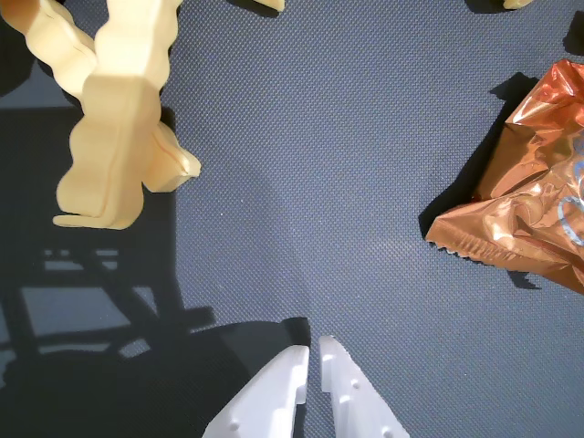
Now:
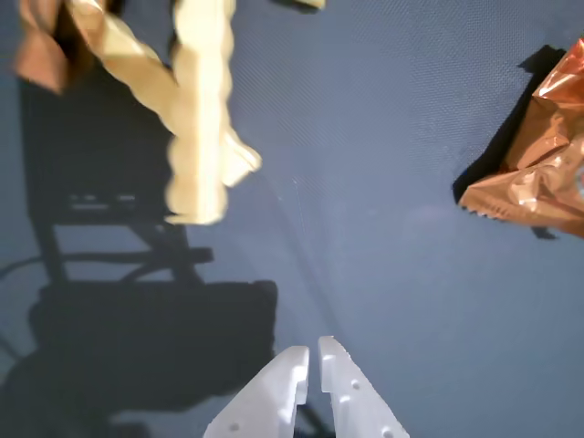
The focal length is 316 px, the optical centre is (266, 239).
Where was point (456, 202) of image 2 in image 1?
[423, 236]
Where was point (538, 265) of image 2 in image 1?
[518, 317]
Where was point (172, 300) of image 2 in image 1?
[78, 331]
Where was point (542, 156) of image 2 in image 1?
[519, 183]
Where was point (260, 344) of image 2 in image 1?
[184, 396]
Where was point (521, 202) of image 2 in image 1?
[496, 237]
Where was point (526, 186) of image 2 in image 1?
[501, 218]
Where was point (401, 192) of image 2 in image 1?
[362, 219]
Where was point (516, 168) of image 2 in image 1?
[490, 197]
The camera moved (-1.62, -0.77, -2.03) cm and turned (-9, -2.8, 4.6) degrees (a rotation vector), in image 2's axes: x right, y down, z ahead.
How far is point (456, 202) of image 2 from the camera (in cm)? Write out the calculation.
Match in image 1: (423, 236)
Lens distortion: small
Without the rotation = (423, 236) rotated by (9, 2.8, -4.6) degrees = (443, 171)
Disparity in y = 171 - 202 = -31 px
Pixels from centre = 171 - 239 = -68 px
Depth = (focal length · move down - pixels from centre · move ahead) / disparity = (316 · (-0.77) - (-68) · (-2.03)) / (-31) = (-243.32 - 138.04) / (-31) = -381.36 / (-31) = 12.3 cm
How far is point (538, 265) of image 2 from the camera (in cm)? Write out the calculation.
Match in image 1: (518, 317)
Lens distortion: small
Without the rotation = (518, 317) rotated by (9, 2.8, -4.6) degrees = (542, 247)
Disparity in y = 247 - 265 = -18 px
Pixels from centre = 247 - 239 = 8 px
Depth = (focal length · move down - pixels from centre · move ahead) / disparity = (316 · (-0.77) - 8 · (-2.03)) / (-18) = (-243.32 - (-16.24)) / (-18) = -227.08 / (-18) = 12.6 cm
